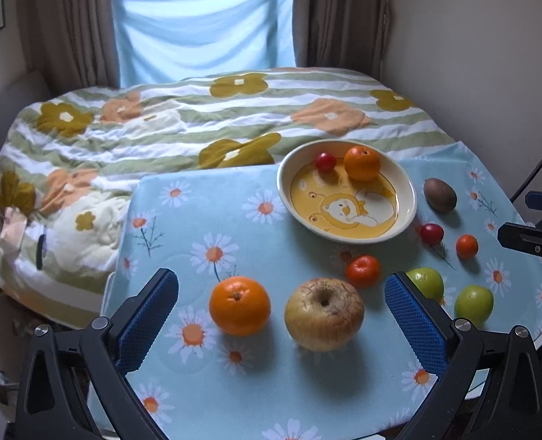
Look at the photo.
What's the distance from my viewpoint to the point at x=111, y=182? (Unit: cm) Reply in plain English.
The camera is separated from the point at x=111, y=182 by 66.8 centimetres.
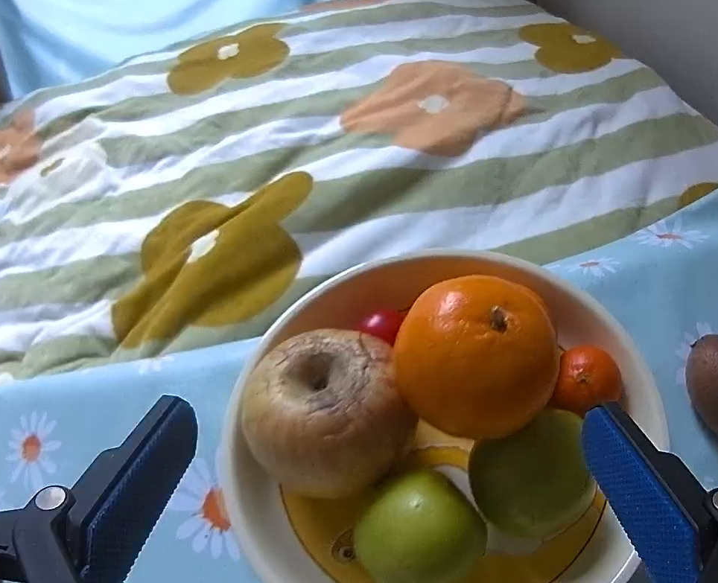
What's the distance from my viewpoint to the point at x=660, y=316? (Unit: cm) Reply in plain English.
The camera is separated from the point at x=660, y=316 by 23.6 centimetres.
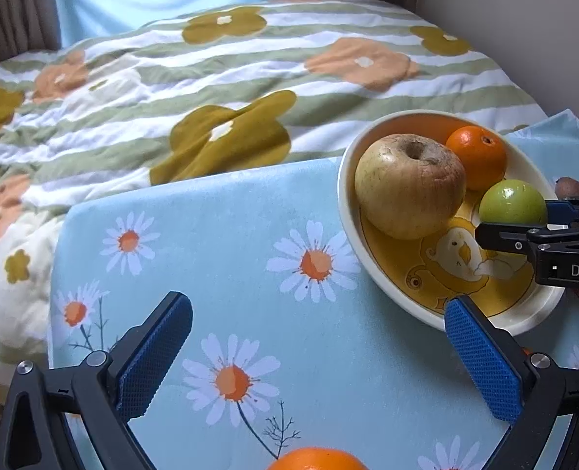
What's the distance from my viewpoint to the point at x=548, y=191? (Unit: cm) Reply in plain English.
The camera is separated from the point at x=548, y=191 by 18.9 centimetres.
